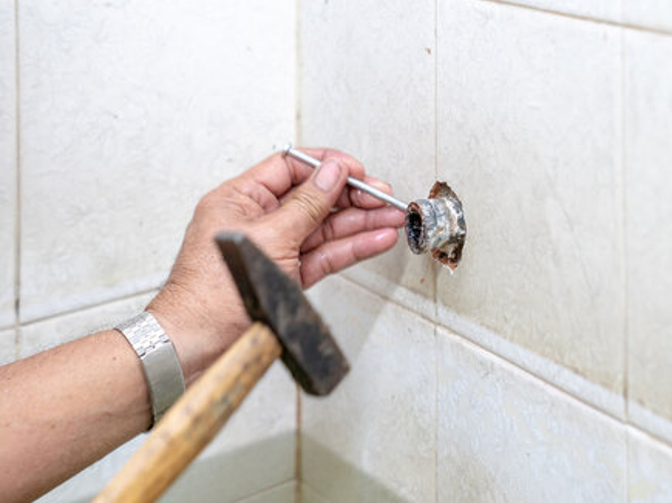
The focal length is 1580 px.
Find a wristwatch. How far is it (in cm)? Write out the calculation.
Position in the image: (155, 361)
Edges: (139, 313), (170, 405)
Apparent size = √((170 − 139)² + (405 − 313)²) = 97 px
True size ≈ 6.4 cm
Depth = focal length × true size / apparent size = 1580 × 6.4 / 97 = 104.2 cm
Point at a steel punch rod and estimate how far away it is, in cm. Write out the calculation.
Position in the image: (349, 179)
Edges: (285, 148), (407, 209)
Apparent size = √((407 − 285)² + (209 − 148)²) = 136 px
True size ≈ 9.6 cm
Depth = focal length × true size / apparent size = 1580 × 9.6 / 136 = 111.5 cm
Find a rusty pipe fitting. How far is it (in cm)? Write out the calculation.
Position in the image: (437, 226)
Edges: (434, 184), (444, 264)
Apparent size = √((444 − 434)² + (264 − 184)²) = 81 px
True size ≈ 5.4 cm
Depth = focal length × true size / apparent size = 1580 × 5.4 / 81 = 105.3 cm
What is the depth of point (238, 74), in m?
1.209
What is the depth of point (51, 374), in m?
1.035
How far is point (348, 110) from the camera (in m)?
1.182
